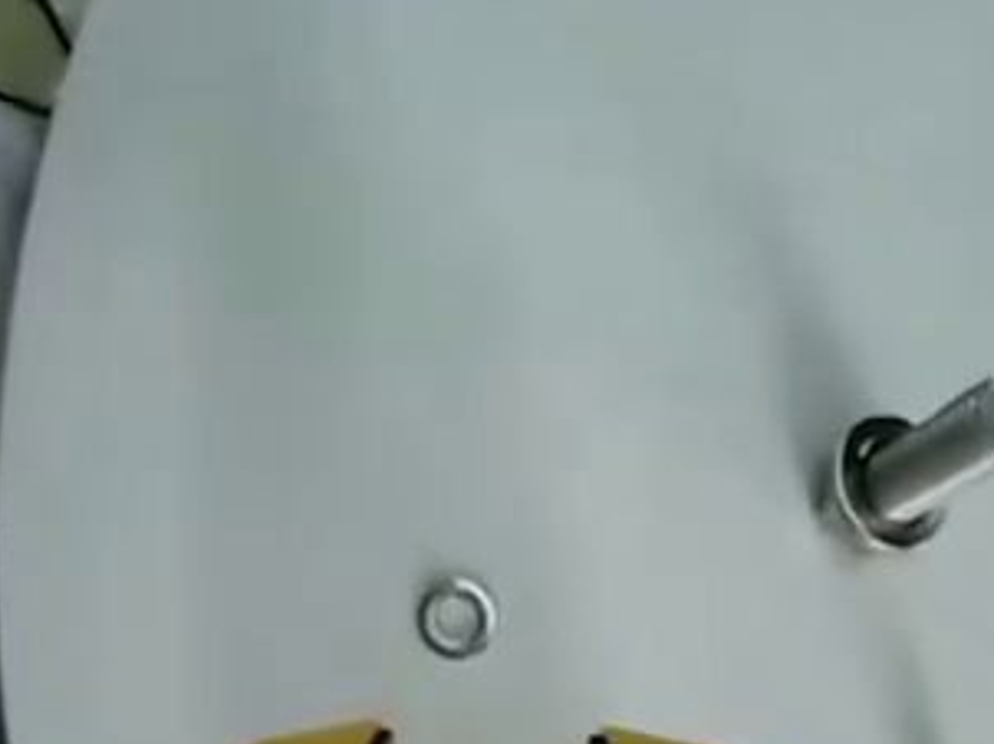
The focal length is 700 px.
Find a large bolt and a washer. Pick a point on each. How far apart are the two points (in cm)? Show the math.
Large bolt: at (929, 462), depth: about 12.2 cm
Washer: at (459, 610), depth: about 15.9 cm
Offset in the image plane: about 10.4 cm
Depth offset = 15.9 - 12.2 = 3.7 cm
Total distance = sqrt(offset in the image plane^2 + depth offset^2) = sqrt(10.4^2 + 3.7^2) = 11.0 cm
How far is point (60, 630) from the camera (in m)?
0.159
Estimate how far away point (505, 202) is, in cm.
19.7
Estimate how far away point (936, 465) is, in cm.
12.0
